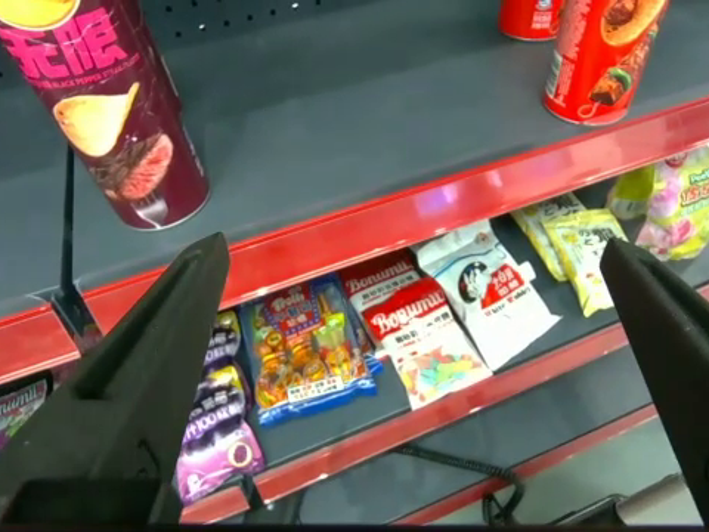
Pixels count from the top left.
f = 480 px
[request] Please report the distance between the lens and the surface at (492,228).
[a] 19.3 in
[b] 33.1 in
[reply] b
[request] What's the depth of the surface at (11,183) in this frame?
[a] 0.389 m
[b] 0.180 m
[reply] a
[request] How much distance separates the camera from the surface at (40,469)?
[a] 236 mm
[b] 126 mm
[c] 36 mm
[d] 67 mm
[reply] d
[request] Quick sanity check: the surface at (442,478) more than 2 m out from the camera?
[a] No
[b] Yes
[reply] a
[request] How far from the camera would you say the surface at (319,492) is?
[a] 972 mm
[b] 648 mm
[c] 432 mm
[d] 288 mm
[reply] a
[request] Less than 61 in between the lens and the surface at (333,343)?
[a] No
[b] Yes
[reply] b
